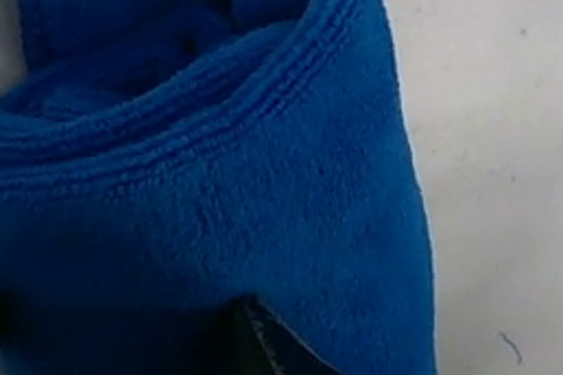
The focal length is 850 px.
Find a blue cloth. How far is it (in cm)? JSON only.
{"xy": [199, 147], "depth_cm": 12.6}
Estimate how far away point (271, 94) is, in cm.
12.9
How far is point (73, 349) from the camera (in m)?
0.145
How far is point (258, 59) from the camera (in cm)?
13.2
